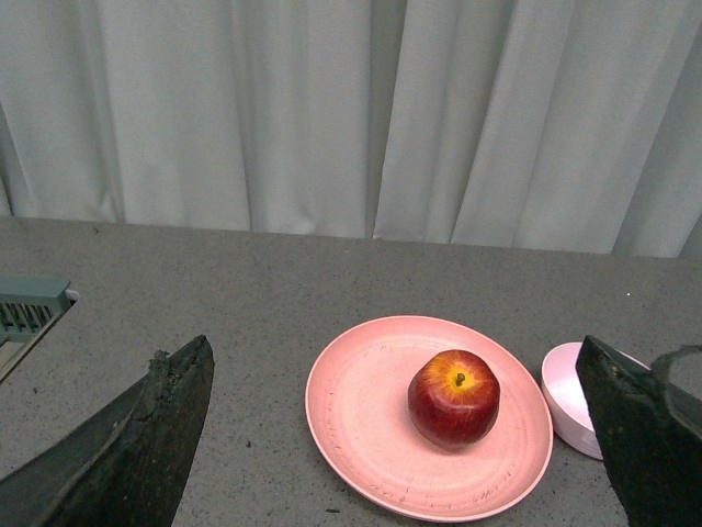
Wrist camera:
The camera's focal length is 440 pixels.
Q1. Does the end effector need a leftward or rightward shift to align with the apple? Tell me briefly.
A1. Looks like right.

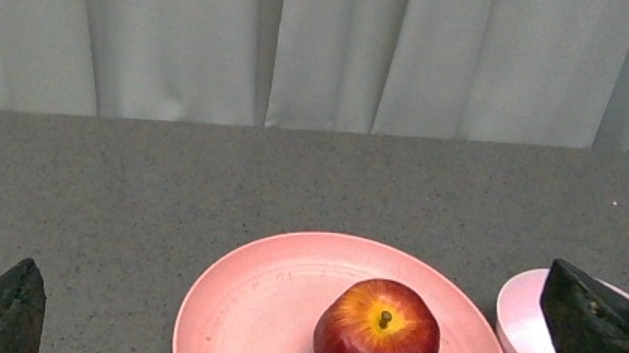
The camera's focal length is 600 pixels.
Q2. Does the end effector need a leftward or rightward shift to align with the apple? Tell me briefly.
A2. Looks like right.

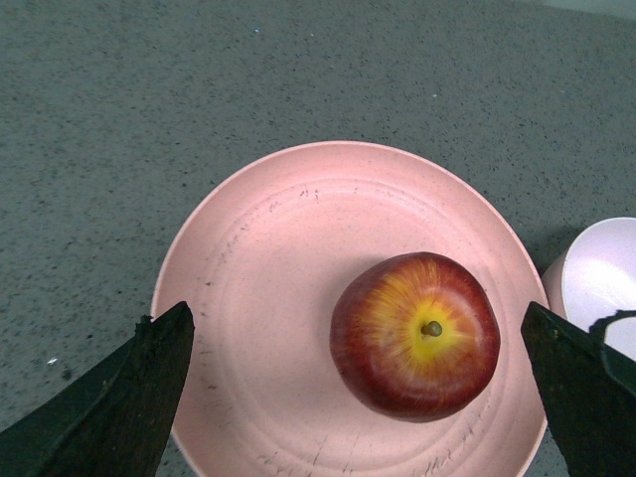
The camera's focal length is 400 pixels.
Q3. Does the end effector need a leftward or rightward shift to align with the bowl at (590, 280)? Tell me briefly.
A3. Looks like right.

